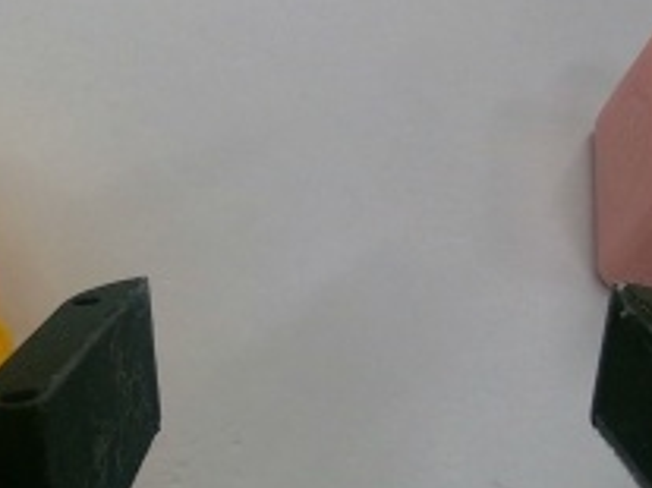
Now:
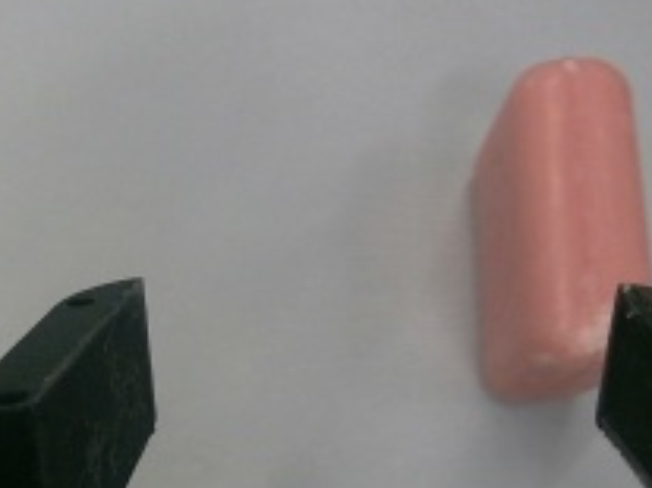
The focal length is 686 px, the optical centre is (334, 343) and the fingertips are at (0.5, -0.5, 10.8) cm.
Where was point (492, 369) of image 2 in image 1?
[608, 258]
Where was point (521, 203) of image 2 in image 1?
out of view
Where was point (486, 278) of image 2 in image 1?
[607, 189]
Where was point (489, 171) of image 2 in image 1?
[617, 107]
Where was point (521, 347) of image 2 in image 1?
[650, 209]
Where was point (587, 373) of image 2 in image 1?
out of view
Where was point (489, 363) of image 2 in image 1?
[605, 255]
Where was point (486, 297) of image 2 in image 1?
[606, 203]
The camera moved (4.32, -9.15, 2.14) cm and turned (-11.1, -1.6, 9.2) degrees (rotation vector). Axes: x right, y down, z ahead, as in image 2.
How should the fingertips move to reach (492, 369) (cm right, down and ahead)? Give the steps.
Match in image 1: (608, 258)
Lens distortion: small
Without the rotation = (608, 258) rotated by (11.1, 1.6, -9.2) degrees = (616, 68)
Shift in y = 68 − 369 = -301 px
Pixels from centre = 68 − 343 = -275 px
Depth = (focal length × move down − pixels from centre × move ahead) ÷ shift = (686 × (-9.15) − (-275) × 2.14) ÷ (-301) = (-6276.9 − (-588.5)) ÷ (-301) = -5688.4 ÷ (-301) = 18.9 cm
Right of the camera = (x − centre x) × depth ÷ focal length = (492 − 334) × 18.9 ÷ 686 = 4.4 cm
Down from the camera = (y − centre y) × depth ÷ focal length = (369 − 343) × 18.9 ÷ 686 = 0.7 cm
From the fingertips = (right, down, depth) − fingertips = (4.4, 0.7, 18.9) − (0.5, -0.5, 10.8) = (3.9, 1.2, 8.1) cm
Would the fingertips close on that exact spot? no
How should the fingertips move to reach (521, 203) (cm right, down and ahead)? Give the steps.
Match in image 1: out of view, so can't triangulate
Depth by eye ≈ 16.2 cm
Right of the camera = (x − centre x) × depth ÷ focal length = (521 − 334) × 16.2 ÷ 686 = 4.4 cm
Down from the camera = (y − centre y) × depth ÷ focal length = (203 − 343) × 16.2 ÷ 686 = -3.3 cm
From the fingertips = (right, down, depth) − fingertips = (4.4, -3.3, 16.2) − (0.5, -0.5, 10.8) = (3.9, -2.8, 5.4) cm
Would the fingertips close on that exact spot? no
